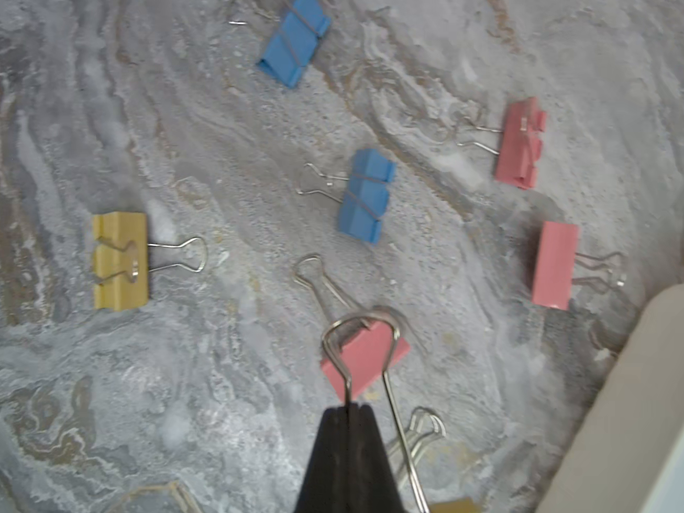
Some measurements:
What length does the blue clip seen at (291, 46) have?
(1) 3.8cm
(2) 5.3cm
2
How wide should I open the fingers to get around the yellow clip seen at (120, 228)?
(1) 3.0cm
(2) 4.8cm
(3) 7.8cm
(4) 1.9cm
1
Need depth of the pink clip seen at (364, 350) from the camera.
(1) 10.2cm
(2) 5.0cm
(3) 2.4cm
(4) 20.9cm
4
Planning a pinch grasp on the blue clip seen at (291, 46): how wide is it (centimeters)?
2.5cm
